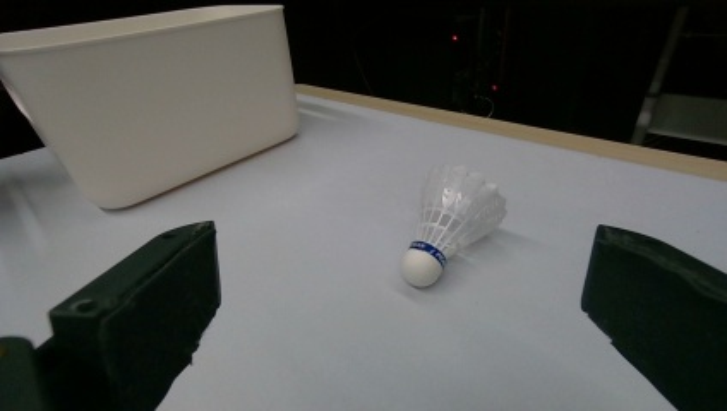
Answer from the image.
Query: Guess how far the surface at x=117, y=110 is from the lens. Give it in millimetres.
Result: 311
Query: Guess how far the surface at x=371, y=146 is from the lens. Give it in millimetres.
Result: 425
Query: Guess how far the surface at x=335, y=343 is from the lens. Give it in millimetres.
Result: 210
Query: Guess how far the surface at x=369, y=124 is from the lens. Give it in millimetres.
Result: 485
